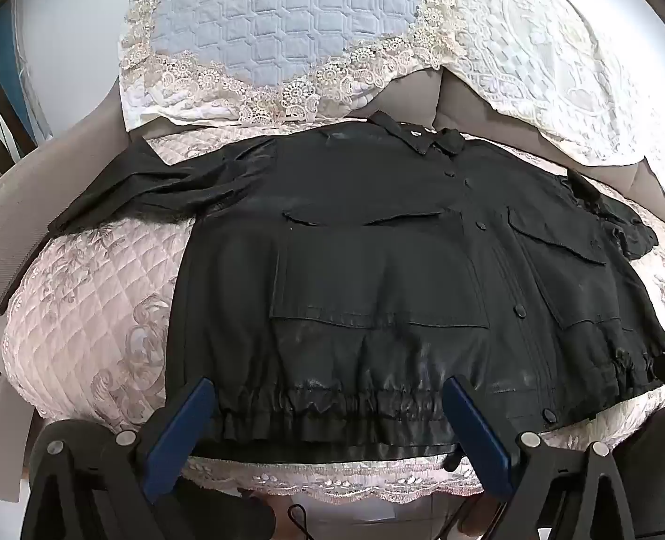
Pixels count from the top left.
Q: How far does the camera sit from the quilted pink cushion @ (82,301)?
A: The quilted pink cushion @ (82,301) is at a depth of 21 cm.
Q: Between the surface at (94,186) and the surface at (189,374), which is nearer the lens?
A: Between the surface at (189,374) and the surface at (94,186), the one that comes first in depth is the surface at (189,374).
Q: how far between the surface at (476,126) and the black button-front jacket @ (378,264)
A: A string stretched from the surface at (476,126) to the black button-front jacket @ (378,264) would measure 54 cm.
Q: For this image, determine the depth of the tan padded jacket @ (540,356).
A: This image doesn't seem to have a tan padded jacket in it.
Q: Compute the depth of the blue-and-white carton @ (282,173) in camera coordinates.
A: I can't answer that: there isn't a blue-and-white carton in the photo.
